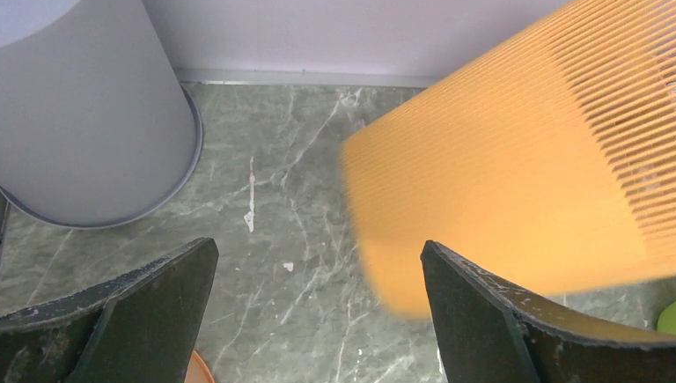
* **real distance the spot at pixel (606,127) to the grey bin at pixel (67,100):** 390 millimeters
* **estimated 3D distance, the spot at pixel (397,329) to the spot at pixel (433,11):** 412 millimeters
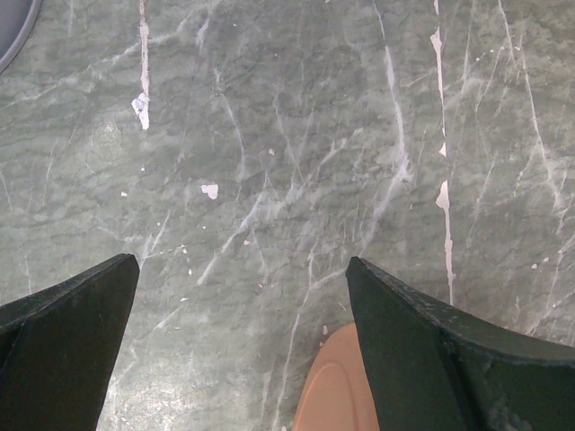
* **real distance the spot at pixel (218,261) to the container at pixel (335,385):** 121 millimeters
* **estimated 3D distance, the spot at pixel (12,74) to the spot at pixel (52,122):** 45 millimeters
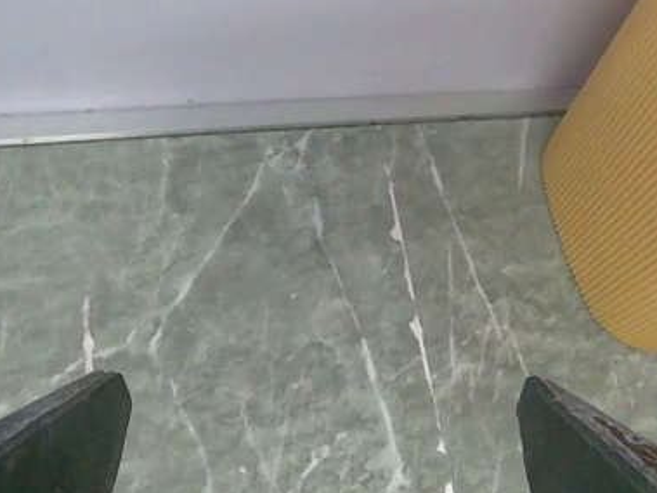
* **real distance the spot at pixel (545,283) to the spot at pixel (241,228):** 227 millimeters
* **estimated 3D distance, the spot at pixel (75,408) to the spot at pixel (512,250):** 479 millimeters
